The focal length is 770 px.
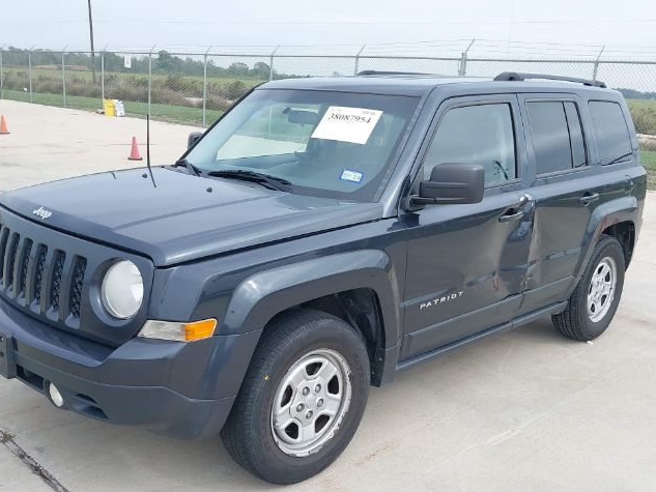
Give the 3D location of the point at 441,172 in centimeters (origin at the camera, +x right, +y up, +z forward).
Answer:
(53, 34, 360)

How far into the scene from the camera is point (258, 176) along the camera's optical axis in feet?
13.1

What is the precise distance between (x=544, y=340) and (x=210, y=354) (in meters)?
3.27

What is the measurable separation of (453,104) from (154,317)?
2.04 metres

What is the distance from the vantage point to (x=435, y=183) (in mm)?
3609

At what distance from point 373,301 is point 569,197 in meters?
1.82

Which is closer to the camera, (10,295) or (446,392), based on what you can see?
(10,295)

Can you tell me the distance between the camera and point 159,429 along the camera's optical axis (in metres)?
3.05

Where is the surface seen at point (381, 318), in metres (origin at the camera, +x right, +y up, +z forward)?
(0.25, -0.34, 3.63)

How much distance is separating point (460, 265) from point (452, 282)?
100 millimetres

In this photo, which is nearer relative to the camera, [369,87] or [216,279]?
[216,279]

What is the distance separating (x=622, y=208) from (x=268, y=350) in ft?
10.6

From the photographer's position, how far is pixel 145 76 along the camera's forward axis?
114ft

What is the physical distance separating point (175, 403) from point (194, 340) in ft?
0.86

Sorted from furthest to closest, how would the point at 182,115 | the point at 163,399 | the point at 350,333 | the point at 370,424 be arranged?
the point at 182,115 > the point at 370,424 > the point at 350,333 > the point at 163,399

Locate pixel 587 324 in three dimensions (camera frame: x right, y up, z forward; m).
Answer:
(1.81, -0.55, 5.41)

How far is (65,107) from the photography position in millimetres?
26868

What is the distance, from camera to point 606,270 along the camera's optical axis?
558 centimetres

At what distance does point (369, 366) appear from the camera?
367 centimetres

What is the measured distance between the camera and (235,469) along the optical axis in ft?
11.6

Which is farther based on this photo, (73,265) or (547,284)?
(547,284)

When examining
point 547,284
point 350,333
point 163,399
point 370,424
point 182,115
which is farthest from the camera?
point 182,115

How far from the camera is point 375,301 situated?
11.9ft
